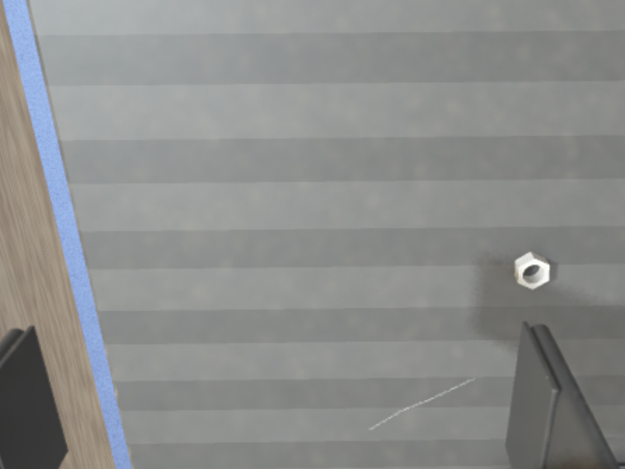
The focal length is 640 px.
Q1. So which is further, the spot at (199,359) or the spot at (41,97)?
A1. The spot at (41,97).

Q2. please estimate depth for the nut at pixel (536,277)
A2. 20.1 cm.

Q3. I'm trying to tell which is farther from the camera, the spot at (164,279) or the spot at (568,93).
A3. The spot at (164,279).

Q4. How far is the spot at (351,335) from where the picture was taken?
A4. 21.7 cm.

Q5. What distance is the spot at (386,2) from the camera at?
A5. 17.2 cm.

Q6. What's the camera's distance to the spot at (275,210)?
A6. 19.9 cm.

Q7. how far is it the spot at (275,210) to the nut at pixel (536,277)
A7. 8.6 cm.

